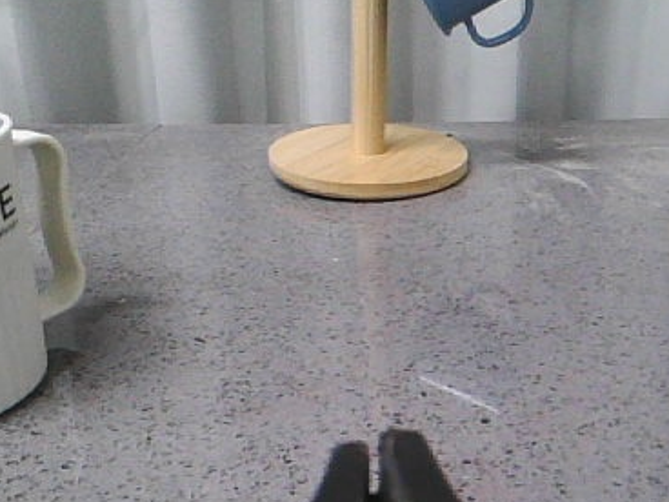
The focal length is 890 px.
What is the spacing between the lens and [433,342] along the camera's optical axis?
1.169 feet

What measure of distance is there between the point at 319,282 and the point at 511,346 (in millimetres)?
103

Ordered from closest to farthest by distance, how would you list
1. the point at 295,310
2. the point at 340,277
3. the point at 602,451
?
the point at 602,451 → the point at 295,310 → the point at 340,277

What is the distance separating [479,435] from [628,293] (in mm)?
134

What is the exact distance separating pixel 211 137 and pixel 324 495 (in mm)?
587

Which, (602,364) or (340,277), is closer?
(602,364)

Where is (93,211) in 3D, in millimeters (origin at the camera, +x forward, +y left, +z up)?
(518, 137, 22)

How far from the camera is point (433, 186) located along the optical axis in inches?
20.67

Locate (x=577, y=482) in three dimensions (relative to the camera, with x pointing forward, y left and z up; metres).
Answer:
(0.270, -0.074, -0.070)

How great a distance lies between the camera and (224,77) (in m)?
0.720

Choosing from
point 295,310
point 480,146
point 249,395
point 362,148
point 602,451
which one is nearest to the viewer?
point 602,451

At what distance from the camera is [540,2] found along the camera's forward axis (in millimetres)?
690

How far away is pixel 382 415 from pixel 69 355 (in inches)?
5.17

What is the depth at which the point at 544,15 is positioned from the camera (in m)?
0.694

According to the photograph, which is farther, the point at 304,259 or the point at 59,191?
the point at 304,259

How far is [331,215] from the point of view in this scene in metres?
0.501

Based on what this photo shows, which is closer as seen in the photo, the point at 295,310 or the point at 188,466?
the point at 188,466

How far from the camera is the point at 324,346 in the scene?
14.03 inches

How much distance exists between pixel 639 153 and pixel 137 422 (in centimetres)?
41.0

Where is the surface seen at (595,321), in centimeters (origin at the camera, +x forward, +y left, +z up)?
(37.0, -10.9, -2.9)

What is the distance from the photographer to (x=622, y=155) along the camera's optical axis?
23.20 inches

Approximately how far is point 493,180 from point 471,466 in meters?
0.295

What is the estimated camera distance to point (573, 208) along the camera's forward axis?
498mm
